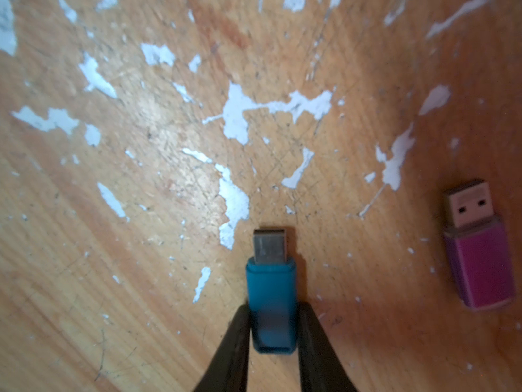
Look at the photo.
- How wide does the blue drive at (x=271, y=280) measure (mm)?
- It's about 19 mm across.
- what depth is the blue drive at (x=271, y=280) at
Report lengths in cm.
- Estimated at 8.5 cm.
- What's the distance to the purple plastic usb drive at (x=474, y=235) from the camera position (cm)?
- About 7.6 cm from the camera.
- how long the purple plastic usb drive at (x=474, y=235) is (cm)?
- Roughly 4.7 cm.
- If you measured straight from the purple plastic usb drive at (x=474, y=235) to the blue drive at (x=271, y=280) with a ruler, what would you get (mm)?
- 73 mm or so.
